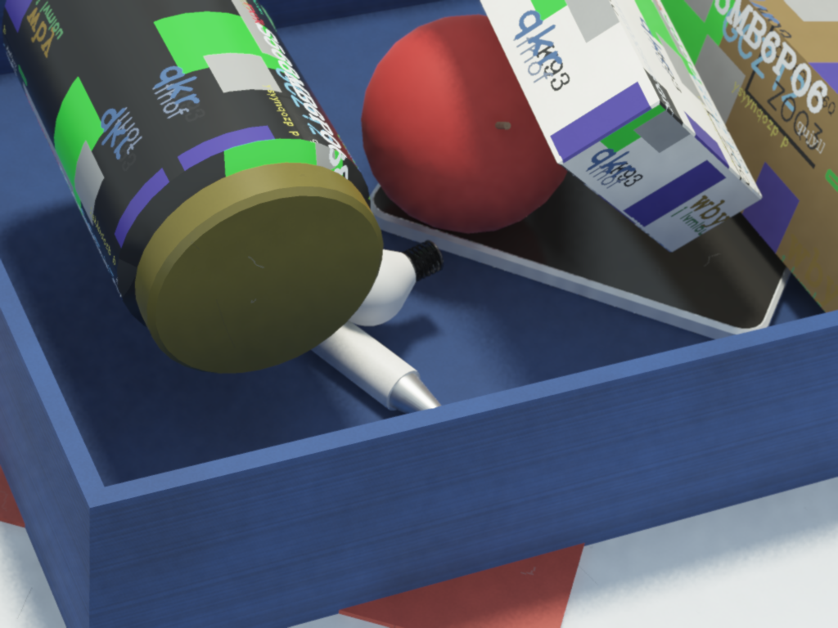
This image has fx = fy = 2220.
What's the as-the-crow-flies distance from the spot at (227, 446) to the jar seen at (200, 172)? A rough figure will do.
11 cm
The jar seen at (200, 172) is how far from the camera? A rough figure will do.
66 cm
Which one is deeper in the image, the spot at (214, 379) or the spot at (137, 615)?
the spot at (214, 379)
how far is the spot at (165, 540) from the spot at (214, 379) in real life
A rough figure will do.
13 cm
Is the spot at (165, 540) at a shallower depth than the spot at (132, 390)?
yes
